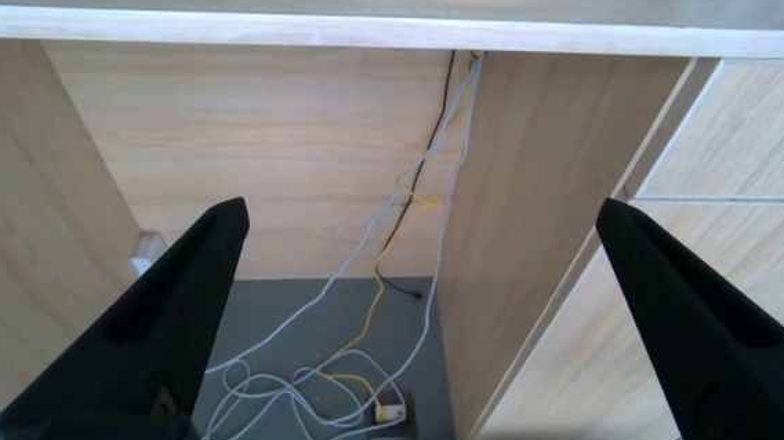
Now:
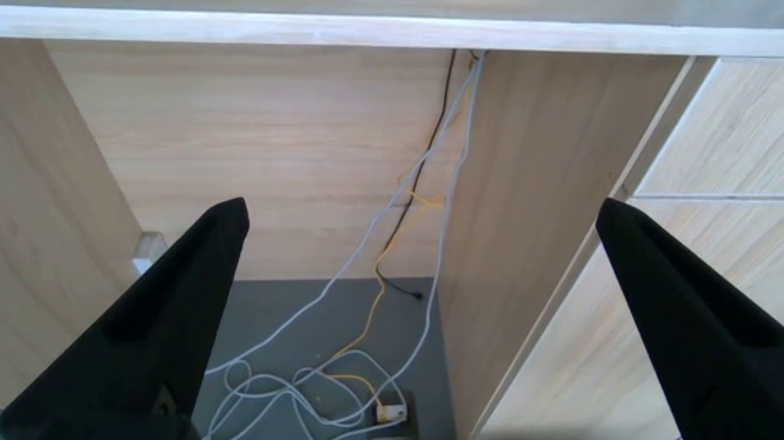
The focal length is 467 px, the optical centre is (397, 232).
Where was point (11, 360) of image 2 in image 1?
[9, 361]
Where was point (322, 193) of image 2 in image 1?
[321, 193]
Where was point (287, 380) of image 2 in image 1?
[286, 379]
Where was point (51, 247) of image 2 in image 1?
[49, 247]
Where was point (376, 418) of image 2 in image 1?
[375, 418]
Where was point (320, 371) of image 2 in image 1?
[319, 371]
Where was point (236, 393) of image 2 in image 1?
[235, 393]
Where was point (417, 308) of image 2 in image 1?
[416, 307]
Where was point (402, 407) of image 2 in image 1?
[401, 407]
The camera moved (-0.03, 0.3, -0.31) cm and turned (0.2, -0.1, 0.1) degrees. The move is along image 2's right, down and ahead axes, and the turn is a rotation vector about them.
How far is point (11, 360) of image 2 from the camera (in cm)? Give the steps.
In image 1: (9, 361)
Lens distortion: small
Corrected for the turn = (9, 361) rotated by (-0.2, 0.1, -0.1) degrees = (10, 363)
Parallax in y = 363 - 360 = 3 px, too small to triangulate
Depth by eye ≈ 70.6 cm
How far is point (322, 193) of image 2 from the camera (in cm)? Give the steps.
In image 1: (321, 193)
Lens distortion: small
Corrected for the turn = (321, 193) rotated by (-0.2, 0.1, -0.1) degrees = (322, 195)
Parallax in y = 195 - 193 = 2 px, too small to triangulate
Depth by eye ≈ 104.0 cm
